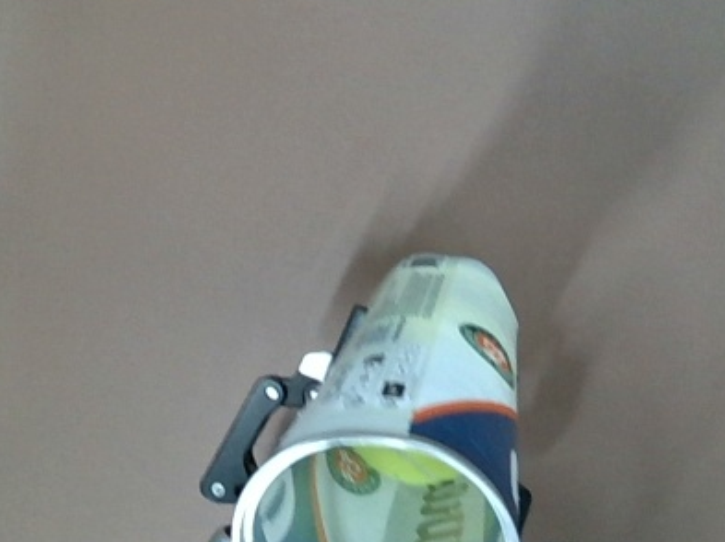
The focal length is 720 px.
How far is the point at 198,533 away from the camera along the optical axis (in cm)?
45.2

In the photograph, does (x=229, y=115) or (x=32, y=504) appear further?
(x=32, y=504)

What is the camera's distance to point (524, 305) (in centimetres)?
36.9

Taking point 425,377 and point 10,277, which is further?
point 10,277

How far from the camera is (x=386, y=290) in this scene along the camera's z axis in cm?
30.0

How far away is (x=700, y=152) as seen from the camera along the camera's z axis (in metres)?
0.334

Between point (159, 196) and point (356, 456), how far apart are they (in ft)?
0.731

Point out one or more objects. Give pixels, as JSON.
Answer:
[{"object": "ball", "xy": [392, 459]}]

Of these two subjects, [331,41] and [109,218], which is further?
[109,218]

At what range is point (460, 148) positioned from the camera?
35.9cm

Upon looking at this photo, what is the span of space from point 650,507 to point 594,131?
0.205 m

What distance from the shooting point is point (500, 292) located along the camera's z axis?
317 millimetres

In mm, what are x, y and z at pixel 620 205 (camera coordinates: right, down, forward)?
(127, -32, 348)

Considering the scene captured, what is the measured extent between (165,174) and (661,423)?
11.73 inches

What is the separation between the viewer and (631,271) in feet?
1.161

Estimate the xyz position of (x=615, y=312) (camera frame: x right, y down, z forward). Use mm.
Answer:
(129, 21, 361)

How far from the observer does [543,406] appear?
1.244 ft

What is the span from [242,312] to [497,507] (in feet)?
0.818
